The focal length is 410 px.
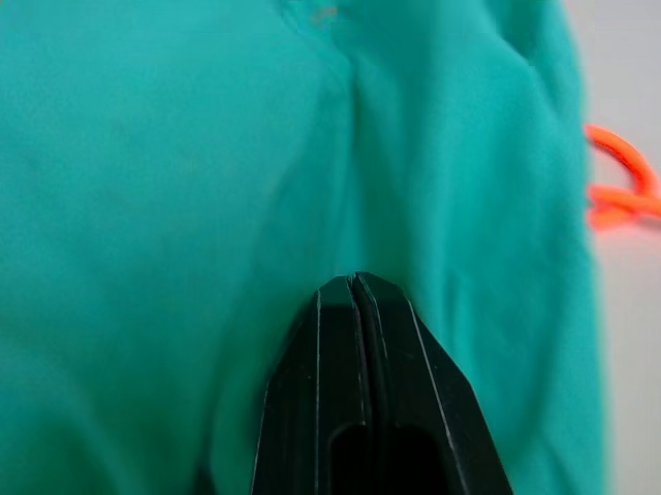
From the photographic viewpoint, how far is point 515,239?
0.317ft

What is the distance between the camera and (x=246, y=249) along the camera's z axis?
3.83 inches

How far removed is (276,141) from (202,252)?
3.6 cm

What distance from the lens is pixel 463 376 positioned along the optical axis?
6.5 centimetres

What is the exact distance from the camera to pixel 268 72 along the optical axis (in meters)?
0.12

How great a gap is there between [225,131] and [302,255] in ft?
0.13

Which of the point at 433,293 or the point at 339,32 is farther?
the point at 339,32

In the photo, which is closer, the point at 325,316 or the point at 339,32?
the point at 325,316

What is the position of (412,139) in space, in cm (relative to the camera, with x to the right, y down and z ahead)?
(2.0, -2.7, 10.1)

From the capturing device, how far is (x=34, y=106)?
0.323 ft

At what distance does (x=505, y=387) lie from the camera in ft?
0.28

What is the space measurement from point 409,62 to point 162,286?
86 mm

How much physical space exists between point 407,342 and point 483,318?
31mm

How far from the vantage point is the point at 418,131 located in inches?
3.99

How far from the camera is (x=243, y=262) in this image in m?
0.10

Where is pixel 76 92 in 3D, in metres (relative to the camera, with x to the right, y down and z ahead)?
(-0.066, -0.040, 0.103)

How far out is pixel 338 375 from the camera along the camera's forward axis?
62 millimetres

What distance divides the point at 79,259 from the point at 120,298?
0.043ft

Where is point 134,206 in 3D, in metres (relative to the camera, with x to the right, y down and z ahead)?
(-0.047, -0.009, 0.095)

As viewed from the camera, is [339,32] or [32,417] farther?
[339,32]

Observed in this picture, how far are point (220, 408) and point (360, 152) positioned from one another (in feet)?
0.23
